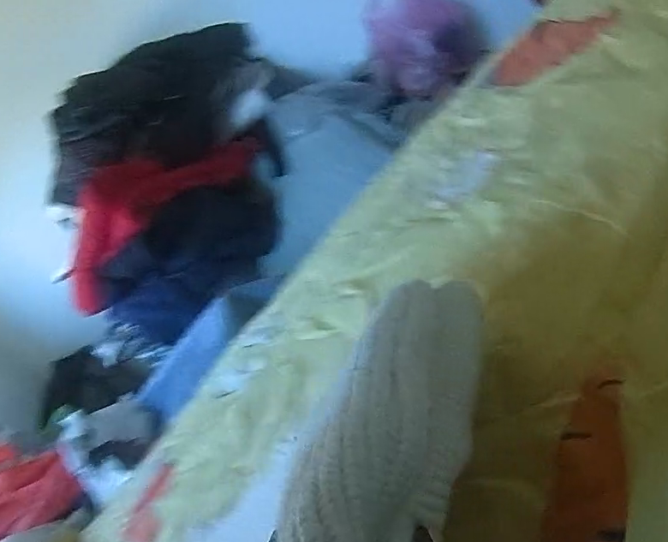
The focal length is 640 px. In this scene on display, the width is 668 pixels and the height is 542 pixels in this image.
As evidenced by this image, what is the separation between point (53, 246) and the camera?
251.7 cm

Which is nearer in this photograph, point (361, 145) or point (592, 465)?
point (592, 465)

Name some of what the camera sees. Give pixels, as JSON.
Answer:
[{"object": "garment", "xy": [386, 437]}]

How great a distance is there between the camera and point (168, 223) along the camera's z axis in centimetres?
164.8

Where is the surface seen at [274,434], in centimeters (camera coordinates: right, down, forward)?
(-4.2, 11.3, 43.4)

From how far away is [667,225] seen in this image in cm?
22.9

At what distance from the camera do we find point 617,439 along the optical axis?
0.188 meters

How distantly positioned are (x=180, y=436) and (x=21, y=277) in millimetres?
2292

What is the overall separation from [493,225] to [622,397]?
172 millimetres

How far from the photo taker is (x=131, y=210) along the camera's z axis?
5.342 feet

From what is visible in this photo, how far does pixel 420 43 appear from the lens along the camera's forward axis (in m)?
1.822

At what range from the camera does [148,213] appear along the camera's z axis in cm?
163.8

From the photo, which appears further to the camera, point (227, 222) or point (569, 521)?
point (227, 222)

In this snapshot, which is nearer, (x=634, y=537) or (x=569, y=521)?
(x=634, y=537)

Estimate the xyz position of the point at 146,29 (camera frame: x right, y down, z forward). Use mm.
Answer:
(-662, -893, 2121)

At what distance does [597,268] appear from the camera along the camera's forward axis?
253 millimetres

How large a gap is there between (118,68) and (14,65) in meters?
0.603

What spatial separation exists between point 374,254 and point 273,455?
6.74 inches
